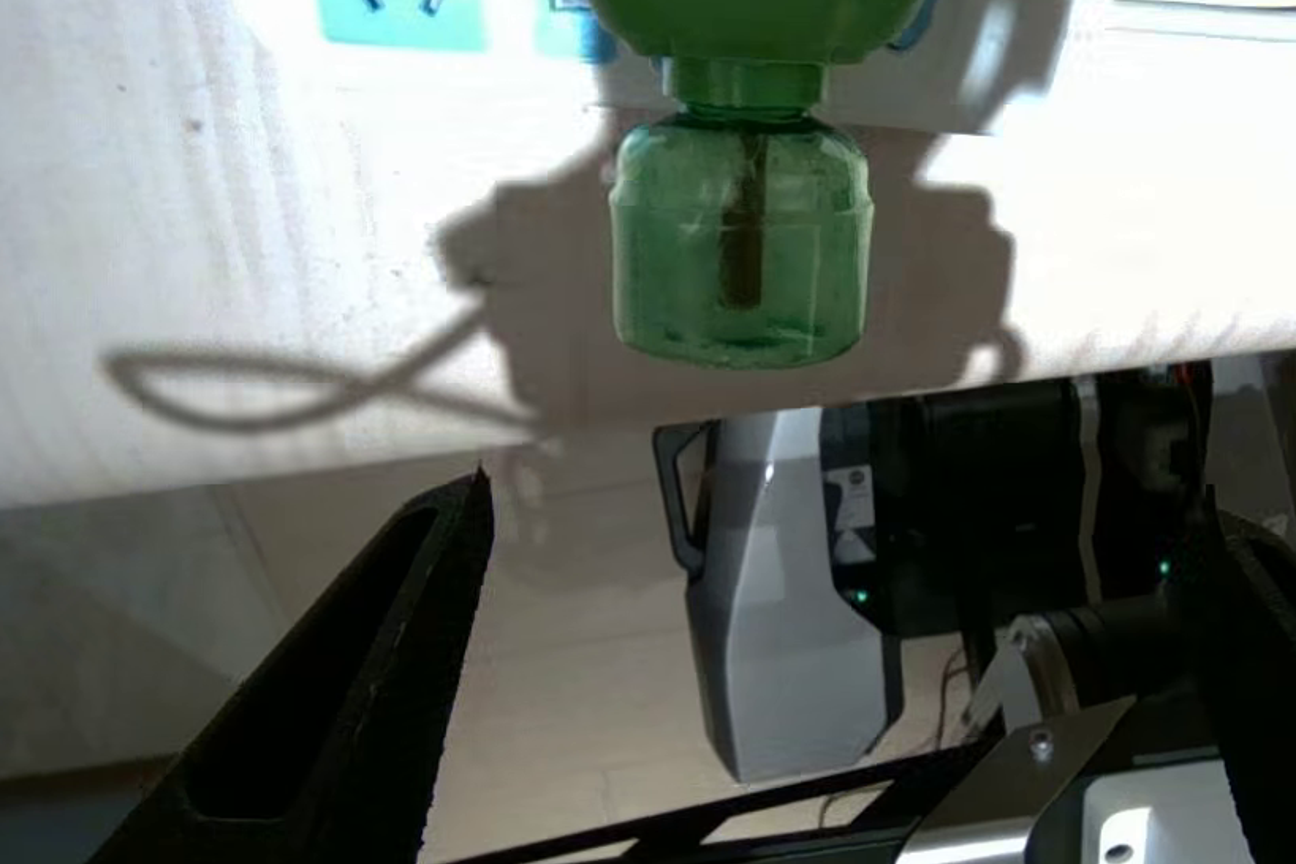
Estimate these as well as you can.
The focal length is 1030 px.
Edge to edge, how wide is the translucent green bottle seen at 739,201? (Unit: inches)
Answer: To grasp the translucent green bottle seen at 739,201, the gripper must open about 1.7 in.
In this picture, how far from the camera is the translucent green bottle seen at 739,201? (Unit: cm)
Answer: The camera is separated from the translucent green bottle seen at 739,201 by 16.5 cm.
